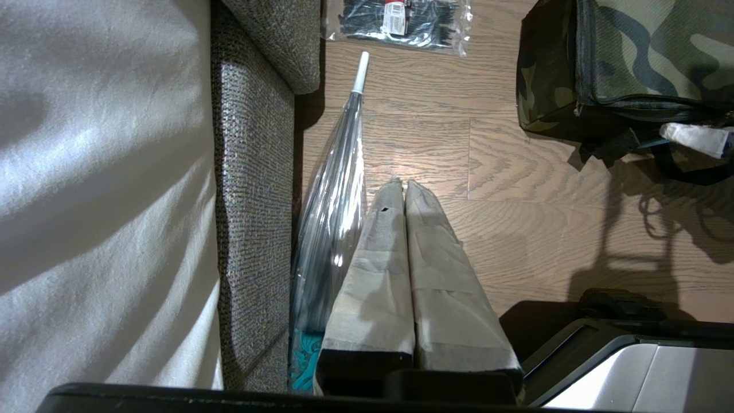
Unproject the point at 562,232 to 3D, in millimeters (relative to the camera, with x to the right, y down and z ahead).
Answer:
(322, 31, 590)

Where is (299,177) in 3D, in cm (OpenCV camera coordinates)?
(-10.5, -5.9, 61.2)

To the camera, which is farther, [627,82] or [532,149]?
[532,149]

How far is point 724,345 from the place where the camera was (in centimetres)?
33.8

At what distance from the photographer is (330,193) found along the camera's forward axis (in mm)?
567

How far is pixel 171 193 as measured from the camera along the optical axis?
21.2 cm

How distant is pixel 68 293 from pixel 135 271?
36 millimetres

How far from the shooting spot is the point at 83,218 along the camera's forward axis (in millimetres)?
148

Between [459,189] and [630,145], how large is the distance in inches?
9.23

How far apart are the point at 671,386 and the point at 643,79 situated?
0.33 metres

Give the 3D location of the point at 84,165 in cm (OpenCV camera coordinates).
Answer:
(-11.1, -1.9, 14.8)

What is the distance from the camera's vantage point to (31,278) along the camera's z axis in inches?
5.02

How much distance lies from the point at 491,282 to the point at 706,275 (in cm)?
34.6

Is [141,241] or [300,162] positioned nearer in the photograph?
[141,241]

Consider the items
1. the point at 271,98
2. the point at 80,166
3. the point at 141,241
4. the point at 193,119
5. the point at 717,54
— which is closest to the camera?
the point at 80,166

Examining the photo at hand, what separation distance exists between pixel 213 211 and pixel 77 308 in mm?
130

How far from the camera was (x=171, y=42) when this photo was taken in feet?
0.68

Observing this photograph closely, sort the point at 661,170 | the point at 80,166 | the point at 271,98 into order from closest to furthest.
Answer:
1. the point at 80,166
2. the point at 271,98
3. the point at 661,170

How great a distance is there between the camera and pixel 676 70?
0.42 meters

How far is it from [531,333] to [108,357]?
1.936 ft

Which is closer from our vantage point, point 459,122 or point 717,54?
point 717,54

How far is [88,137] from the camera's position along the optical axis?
15.1 centimetres

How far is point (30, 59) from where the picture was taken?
127mm
